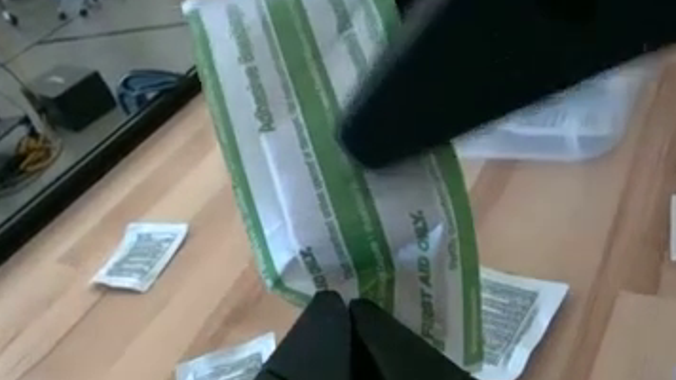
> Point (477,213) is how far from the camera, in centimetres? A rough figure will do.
32 centimetres
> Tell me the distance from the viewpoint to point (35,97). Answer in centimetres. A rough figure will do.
316 centimetres
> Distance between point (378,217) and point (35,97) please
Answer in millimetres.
3478 millimetres
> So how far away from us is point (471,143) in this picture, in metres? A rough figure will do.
0.36 metres
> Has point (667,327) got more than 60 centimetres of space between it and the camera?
Nope
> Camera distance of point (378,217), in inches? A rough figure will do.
4 inches
